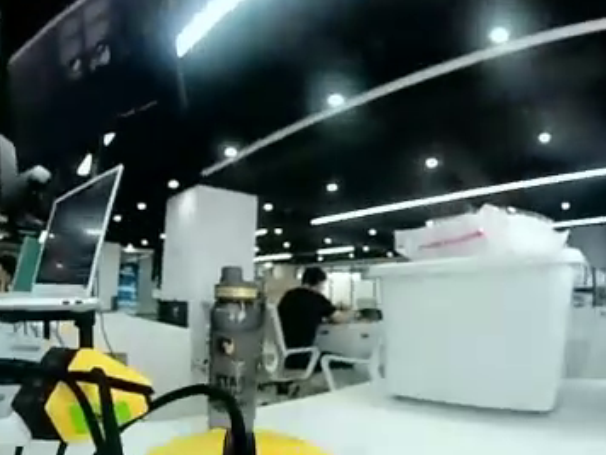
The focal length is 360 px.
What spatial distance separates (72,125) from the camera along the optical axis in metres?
0.642

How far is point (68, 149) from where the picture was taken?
660mm

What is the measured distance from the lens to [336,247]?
5.835 meters

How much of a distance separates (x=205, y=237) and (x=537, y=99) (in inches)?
172.03

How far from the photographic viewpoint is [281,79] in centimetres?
318.2

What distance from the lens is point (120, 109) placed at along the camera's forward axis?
59.1 centimetres

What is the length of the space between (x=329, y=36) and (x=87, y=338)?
9.111 feet

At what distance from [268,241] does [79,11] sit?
5.243m

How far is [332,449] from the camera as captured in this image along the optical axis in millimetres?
412

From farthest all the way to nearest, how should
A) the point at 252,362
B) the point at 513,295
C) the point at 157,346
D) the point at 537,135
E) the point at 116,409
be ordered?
the point at 537,135, the point at 157,346, the point at 513,295, the point at 252,362, the point at 116,409

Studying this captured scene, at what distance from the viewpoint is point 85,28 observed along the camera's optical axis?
0.582 m

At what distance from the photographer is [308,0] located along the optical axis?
2.285 m

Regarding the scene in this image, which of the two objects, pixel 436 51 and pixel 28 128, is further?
pixel 436 51

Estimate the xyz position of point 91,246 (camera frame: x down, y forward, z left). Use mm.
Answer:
(27, 540, 360)

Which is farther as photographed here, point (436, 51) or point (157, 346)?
point (436, 51)

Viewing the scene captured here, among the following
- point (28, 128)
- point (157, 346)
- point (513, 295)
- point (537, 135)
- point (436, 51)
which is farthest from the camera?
point (537, 135)

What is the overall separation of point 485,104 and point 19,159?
3.773 metres

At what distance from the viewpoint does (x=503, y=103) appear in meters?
3.118

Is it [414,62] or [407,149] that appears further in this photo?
[407,149]

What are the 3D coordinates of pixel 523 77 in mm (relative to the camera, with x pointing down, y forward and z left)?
(-1415, 2707, -2100)

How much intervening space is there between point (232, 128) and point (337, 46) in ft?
5.502

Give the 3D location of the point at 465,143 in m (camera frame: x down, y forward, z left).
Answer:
(-1.014, 3.953, -1.969)

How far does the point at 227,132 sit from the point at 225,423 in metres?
3.926
